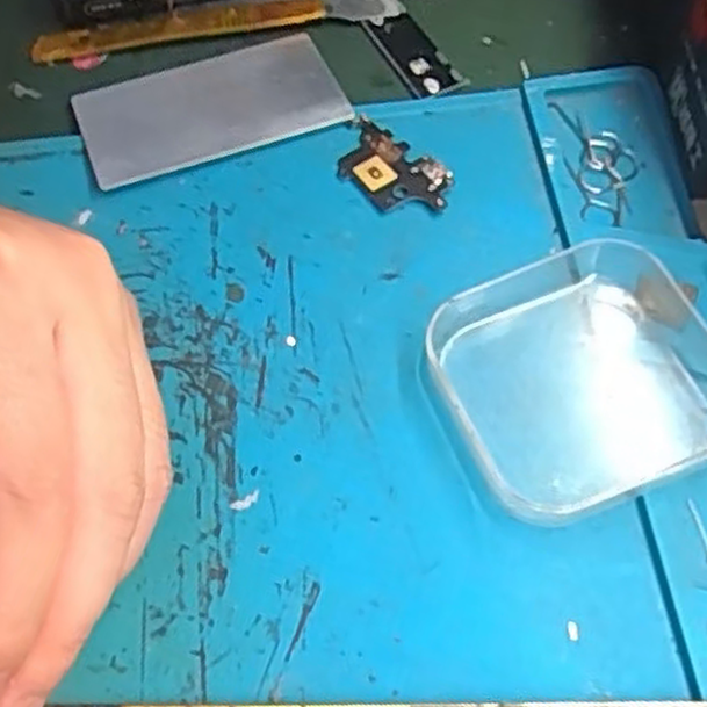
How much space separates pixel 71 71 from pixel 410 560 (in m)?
0.195

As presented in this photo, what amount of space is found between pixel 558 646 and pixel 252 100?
183 millimetres

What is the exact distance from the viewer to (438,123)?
0.278 meters

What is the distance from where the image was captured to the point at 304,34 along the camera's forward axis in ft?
0.979

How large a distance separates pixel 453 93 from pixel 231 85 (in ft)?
0.229

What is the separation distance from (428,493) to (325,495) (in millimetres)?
25

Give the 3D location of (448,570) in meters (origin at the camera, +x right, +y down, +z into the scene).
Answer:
(0.022, 0.052, 0.209)

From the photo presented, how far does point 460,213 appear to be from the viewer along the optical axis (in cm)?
25.9

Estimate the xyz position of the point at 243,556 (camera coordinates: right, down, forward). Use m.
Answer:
(-0.027, 0.049, 0.209)

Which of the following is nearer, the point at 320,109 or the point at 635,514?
the point at 635,514

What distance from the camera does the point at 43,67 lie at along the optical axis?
0.291m

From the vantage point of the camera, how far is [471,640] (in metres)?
0.201

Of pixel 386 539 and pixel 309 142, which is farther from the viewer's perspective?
pixel 309 142

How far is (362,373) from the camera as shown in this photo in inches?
9.22

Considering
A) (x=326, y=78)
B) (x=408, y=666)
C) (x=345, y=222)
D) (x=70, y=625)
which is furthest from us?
(x=326, y=78)

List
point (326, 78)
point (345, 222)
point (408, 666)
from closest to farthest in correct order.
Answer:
point (408, 666)
point (345, 222)
point (326, 78)

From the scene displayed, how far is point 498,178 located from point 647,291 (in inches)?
2.22

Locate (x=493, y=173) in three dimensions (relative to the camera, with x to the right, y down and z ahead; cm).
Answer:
(4.1, -5.2, 26.6)

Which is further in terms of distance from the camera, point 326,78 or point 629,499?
point 326,78

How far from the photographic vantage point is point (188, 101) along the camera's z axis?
0.281 meters

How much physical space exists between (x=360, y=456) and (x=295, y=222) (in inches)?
3.00

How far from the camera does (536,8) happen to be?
305 mm

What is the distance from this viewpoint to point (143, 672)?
0.196 metres
